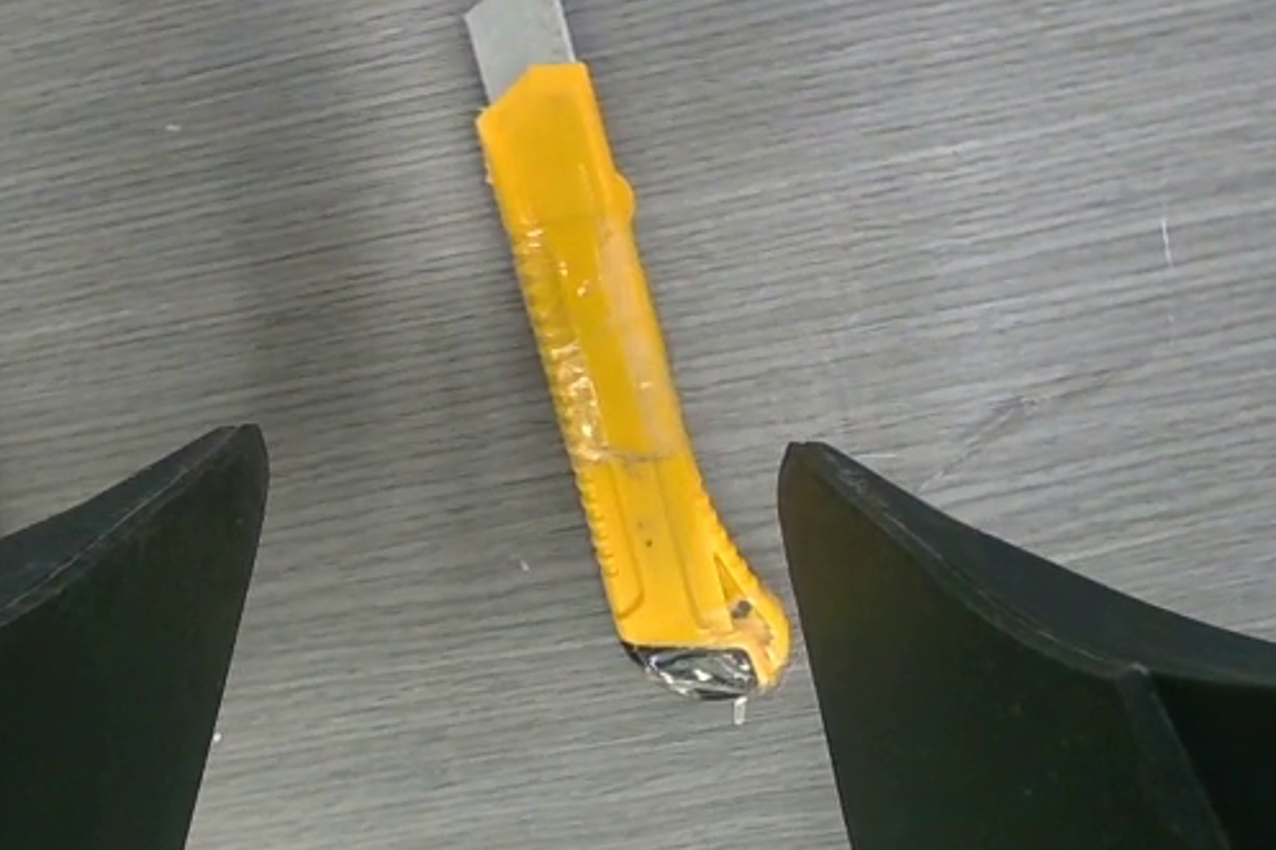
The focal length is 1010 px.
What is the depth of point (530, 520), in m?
0.205
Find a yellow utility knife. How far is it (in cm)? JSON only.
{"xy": [694, 615], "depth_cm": 19.6}
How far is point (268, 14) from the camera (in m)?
0.193
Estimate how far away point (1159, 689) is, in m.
0.061
